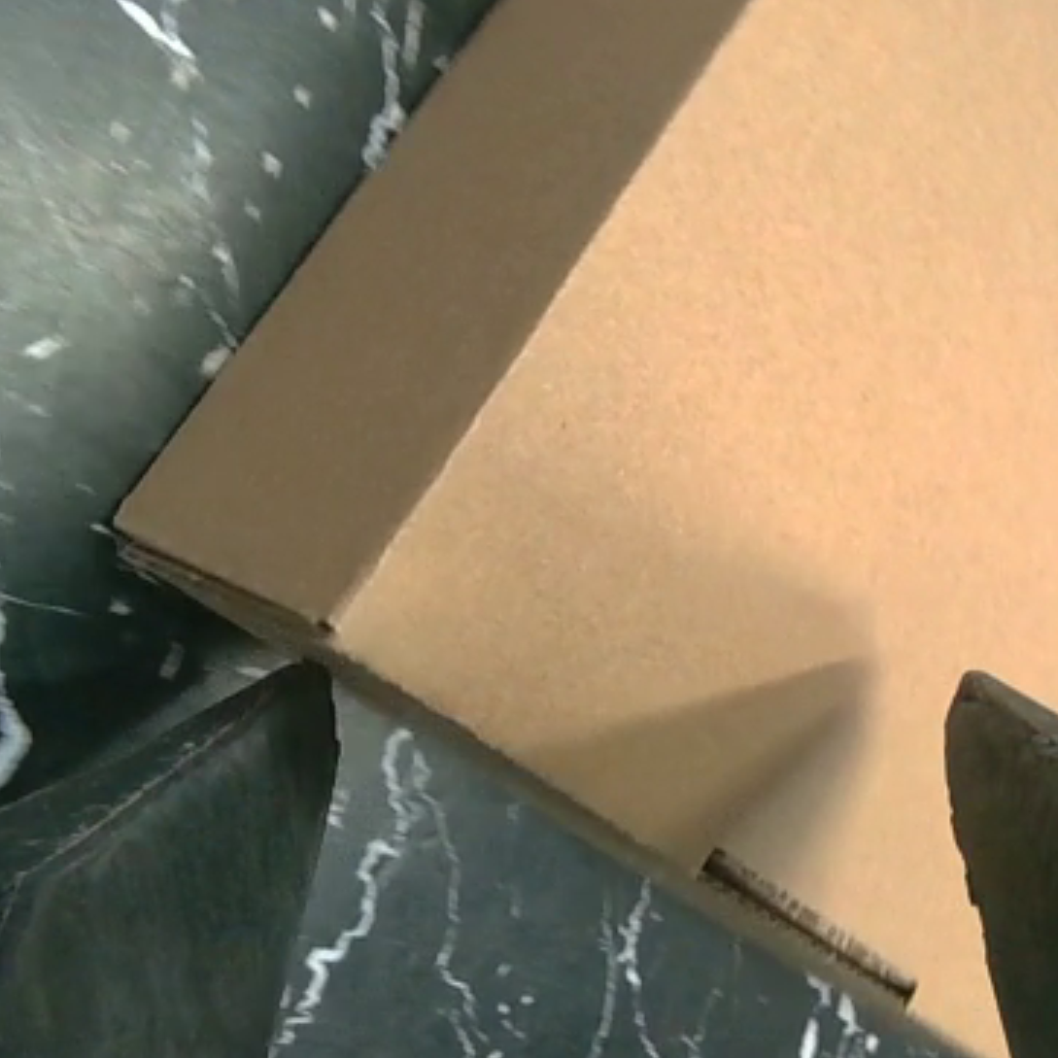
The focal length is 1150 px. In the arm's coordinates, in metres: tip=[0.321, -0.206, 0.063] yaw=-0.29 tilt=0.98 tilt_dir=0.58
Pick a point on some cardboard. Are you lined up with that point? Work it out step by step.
Cardboard: pixel (835, 319)
Going straight down, the gripper lands at: (635, 697)
Gap right in the image ~ 0.019 m
Gap up in the image ~ 0.048 m
Image right, in the arm's axes = (cos(yaw), sin(yaw)) = (cos(-0.29), sin(-0.29)) = (0.958, -0.286)
Image up, in the arm's axes = (-sin(yaw), cos(yaw)) = (0.286, 0.958)
Move = gap right * image right + gap up * image up = 0.019 * (0.958, -0.286) + 0.048 * (0.286, 0.958) = (0.032, 0.041) m
Goal = tip + move = (0.321, -0.206) + (0.032, 0.041) = (0.353, -0.165) m
Distance to move = sqrt(0.032**2 + 0.041**2) = 0.052 m
Lined up (within 0.02 m)? 0.052 >= 0.02, so no
